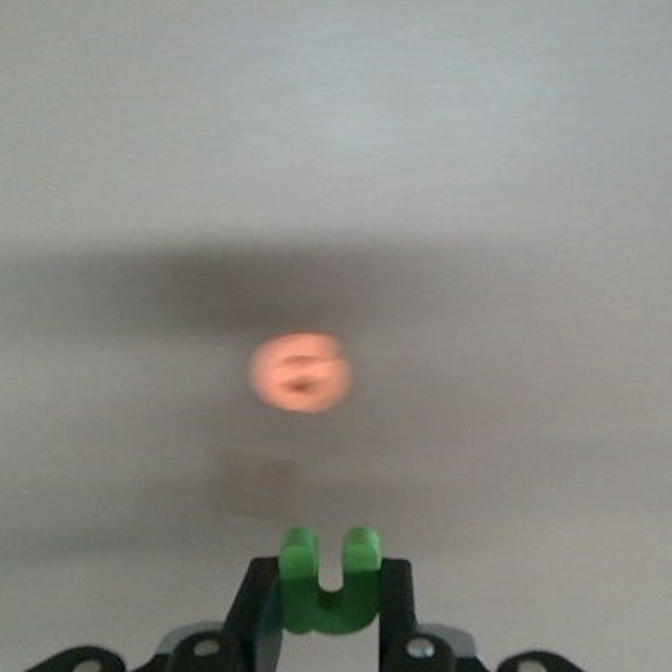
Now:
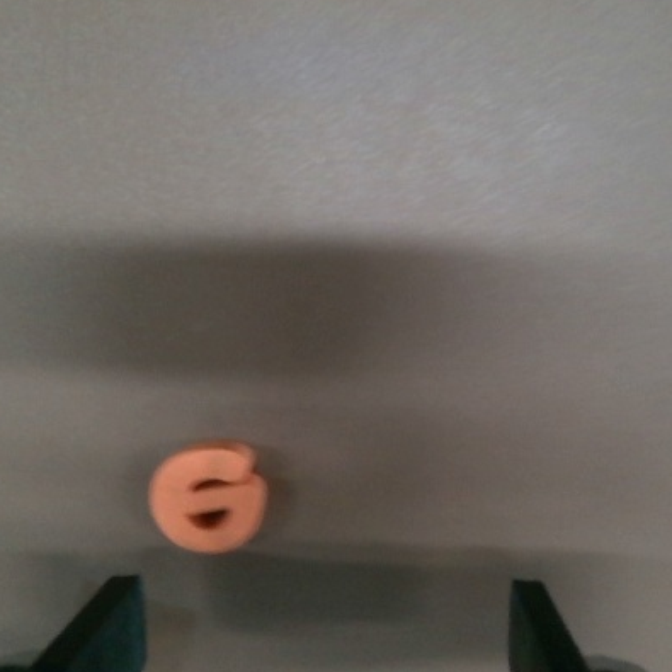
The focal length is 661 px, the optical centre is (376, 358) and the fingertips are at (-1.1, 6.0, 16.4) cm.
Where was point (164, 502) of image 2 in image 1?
[260, 378]
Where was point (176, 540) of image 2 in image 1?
[275, 404]
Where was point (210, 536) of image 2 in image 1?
[302, 398]
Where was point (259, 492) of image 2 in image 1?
[342, 365]
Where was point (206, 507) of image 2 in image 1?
[296, 377]
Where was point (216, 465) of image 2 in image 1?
[301, 345]
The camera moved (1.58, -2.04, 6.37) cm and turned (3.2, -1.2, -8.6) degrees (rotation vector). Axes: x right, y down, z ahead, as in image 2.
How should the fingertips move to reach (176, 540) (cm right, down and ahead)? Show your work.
Match in image 1: (275, 404)
Lens distortion: small
Corrected for the turn = (275, 404) rotated by (-3.2, 1.2, 8.6) degrees = (280, 426)
Shift in y = 426 - 540 = -114 px
Pixels from centre = 426 - 358 = 68 px
Depth = (focal length * move down - pixels from centre * move ahead) / shift = (661 * (-2.04) - 68 * 6.37) / (-114) = (-1348.44 - 433.16) / (-114) = -1781.6 / (-114) = 15.6 cm
Right of the camera = (x - centre x) * depth / focal length = (176 - 376) * 15.6 / 661 = -4.7 cm
Down from the camera = (y - centre y) * depth / focal length = (540 - 358) * 15.6 / 661 = 4.3 cm
From the fingertips = (right, down, depth) - fingertips = (-4.7, 4.3, 15.6) - (-1.1, 6.0, 16.4) = (-3.6, -1.7, -0.8) cm
Would closing now pinch that exact spot? maybe
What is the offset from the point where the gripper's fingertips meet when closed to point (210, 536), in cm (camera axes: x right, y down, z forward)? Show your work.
Match in image 1: (302, 398)
Lens distortion: small
Corrected for the turn = (302, 398) rotated by (-3.2, 1.2, 8.6) degrees = (308, 424)
Shift in y = 424 - 536 = -112 px
Pixels from centre = 424 - 358 = 66 px
Depth = (focal length * move down - pixels from centre * move ahead) / shift = (661 * (-2.04) - 66 * 6.37) / (-112) = (-1348.44 - 420.42) / (-112) = -1768.86 / (-112) = 15.8 cm
Right of the camera = (x - centre x) * depth / focal length = (210 - 376) * 15.8 / 661 = -4.0 cm
Down from the camera = (y - centre y) * depth / focal length = (536 - 358) * 15.8 / 661 = 4.3 cm
From the fingertips = (right, down, depth) - fingertips = (-4.0, 4.3, 15.8) - (-1.1, 6.0, 16.4) = (-2.9, -1.7, -0.6) cm
Would closing now pinch that exact spot? maybe
